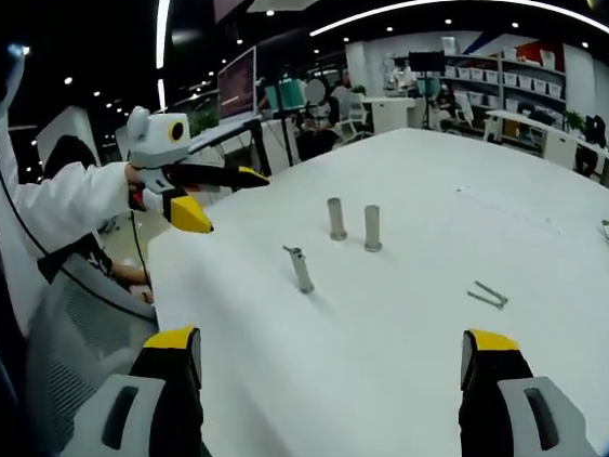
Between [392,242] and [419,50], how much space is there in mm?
5862

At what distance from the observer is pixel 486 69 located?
274.2 centimetres

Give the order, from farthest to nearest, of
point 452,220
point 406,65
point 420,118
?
1. point 406,65
2. point 420,118
3. point 452,220

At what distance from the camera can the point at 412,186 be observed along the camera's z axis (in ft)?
1.51

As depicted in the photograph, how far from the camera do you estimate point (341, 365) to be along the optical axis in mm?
190

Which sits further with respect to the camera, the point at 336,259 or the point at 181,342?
the point at 336,259

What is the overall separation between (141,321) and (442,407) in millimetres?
388

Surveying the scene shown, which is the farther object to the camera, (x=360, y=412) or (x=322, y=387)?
(x=322, y=387)

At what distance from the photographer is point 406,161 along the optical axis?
59.3 centimetres

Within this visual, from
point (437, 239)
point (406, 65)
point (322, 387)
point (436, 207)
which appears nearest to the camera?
point (322, 387)

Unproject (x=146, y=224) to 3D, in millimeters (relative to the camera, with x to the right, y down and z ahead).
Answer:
(-2324, -64, 2801)

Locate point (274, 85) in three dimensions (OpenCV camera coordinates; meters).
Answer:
(-0.280, -1.238, 1.705)

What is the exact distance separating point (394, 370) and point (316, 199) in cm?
37.6

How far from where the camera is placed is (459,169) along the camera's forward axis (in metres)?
0.50

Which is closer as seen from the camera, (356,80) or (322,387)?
(322,387)

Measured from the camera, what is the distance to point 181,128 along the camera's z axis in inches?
9.16

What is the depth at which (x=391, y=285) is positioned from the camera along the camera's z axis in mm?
259

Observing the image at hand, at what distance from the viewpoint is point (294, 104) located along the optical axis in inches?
69.82

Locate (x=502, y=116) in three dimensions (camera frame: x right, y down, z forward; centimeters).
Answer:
(238.9, -140.7, 177.0)

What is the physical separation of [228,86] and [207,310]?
0.82 meters

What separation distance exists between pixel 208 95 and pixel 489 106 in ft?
20.43

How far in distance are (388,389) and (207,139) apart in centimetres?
70.9

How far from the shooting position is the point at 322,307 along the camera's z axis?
255mm
